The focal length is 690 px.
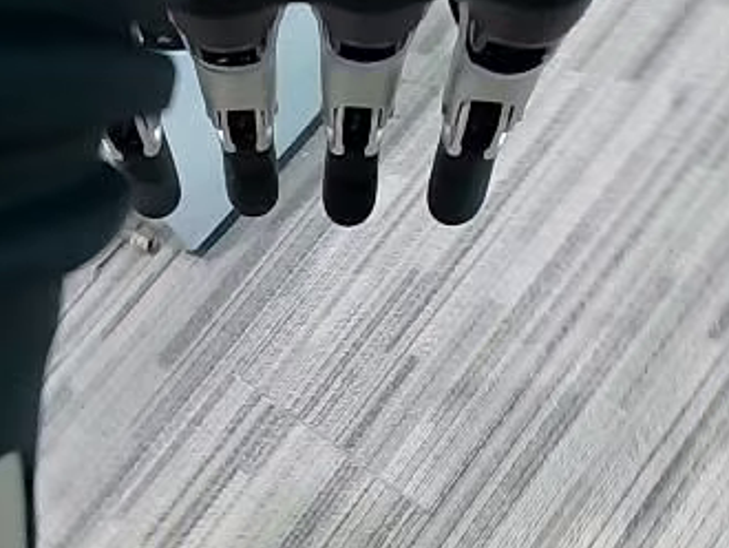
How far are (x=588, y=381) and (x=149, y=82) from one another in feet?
2.12

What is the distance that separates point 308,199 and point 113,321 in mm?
304

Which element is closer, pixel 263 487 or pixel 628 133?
pixel 263 487

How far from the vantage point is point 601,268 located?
0.73m

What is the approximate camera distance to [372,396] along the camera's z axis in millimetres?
722

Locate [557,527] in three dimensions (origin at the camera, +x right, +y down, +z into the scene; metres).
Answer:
(0.164, 0.216, 0.592)

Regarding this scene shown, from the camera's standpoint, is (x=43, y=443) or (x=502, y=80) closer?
(x=502, y=80)

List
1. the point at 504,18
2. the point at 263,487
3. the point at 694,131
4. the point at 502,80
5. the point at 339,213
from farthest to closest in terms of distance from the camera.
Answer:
the point at 694,131 > the point at 263,487 > the point at 339,213 > the point at 502,80 > the point at 504,18

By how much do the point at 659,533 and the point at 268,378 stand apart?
41.5 cm

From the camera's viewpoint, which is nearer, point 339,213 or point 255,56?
point 255,56

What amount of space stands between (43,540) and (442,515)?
46.9 centimetres

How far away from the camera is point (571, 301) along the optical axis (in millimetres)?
720

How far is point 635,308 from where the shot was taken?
2.280ft

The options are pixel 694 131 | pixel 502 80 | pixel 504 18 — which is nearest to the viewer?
pixel 504 18

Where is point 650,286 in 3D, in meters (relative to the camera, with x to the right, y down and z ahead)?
(0.271, 0.015, 0.705)

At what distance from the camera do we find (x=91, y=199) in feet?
0.22

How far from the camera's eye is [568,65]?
0.90 metres

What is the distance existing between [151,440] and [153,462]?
0.093 feet

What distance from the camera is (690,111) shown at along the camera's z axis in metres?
0.81

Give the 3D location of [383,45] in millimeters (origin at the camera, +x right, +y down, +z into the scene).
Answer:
(3, -40, 132)

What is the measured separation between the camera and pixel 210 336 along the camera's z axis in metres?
0.84

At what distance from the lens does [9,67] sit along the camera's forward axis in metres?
0.05

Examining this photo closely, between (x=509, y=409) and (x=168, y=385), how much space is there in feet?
1.32
